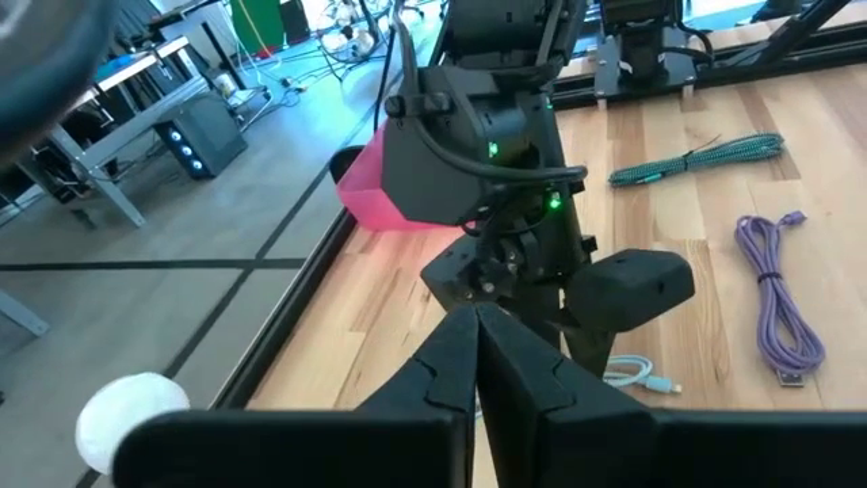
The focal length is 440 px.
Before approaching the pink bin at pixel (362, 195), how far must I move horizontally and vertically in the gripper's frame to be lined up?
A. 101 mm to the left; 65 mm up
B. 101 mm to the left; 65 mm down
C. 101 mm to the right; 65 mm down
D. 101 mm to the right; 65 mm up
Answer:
B. 101 mm to the left; 65 mm down
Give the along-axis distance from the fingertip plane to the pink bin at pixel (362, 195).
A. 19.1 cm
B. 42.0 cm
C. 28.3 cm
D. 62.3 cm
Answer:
B. 42.0 cm
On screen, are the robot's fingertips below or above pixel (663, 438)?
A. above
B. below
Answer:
A. above
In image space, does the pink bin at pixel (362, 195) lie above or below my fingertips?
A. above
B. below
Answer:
A. above
